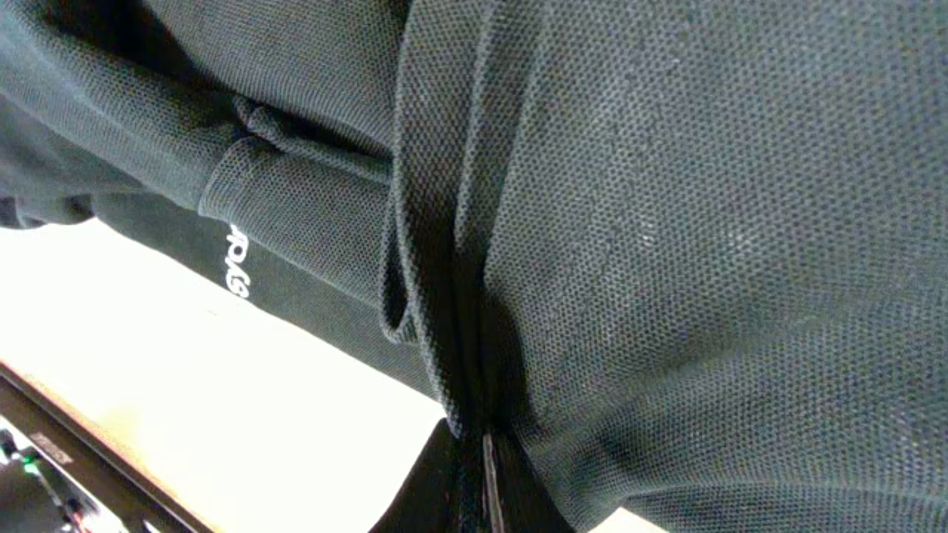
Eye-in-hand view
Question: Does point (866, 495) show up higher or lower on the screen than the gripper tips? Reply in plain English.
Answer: Point (866, 495) is lower in the picture.

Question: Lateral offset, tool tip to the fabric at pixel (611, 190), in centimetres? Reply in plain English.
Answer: About 2.2 cm right.

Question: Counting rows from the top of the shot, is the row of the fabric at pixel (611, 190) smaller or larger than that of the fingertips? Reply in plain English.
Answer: The row number is smaller for the fabric at pixel (611, 190).

